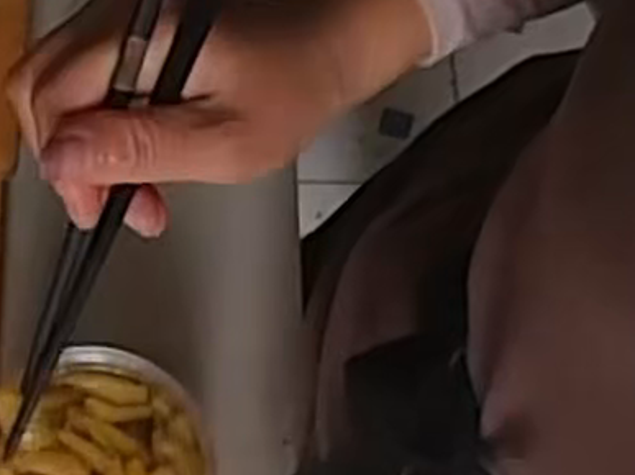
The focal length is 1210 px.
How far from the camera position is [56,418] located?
0.512m

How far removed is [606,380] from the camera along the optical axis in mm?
309

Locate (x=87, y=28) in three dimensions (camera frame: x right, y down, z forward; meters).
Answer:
(-0.070, -0.064, 0.361)

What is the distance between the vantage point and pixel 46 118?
1.156 ft

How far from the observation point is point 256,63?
36.9 cm

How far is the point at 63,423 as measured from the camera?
512mm

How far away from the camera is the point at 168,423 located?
521 mm

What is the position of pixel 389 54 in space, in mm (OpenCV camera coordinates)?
(23, -60, 405)

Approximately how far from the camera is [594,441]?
32.1 cm

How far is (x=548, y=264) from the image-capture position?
33.5cm

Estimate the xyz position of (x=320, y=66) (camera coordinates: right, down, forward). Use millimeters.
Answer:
(0, -54, 386)

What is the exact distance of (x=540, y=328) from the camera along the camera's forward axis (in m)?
0.344
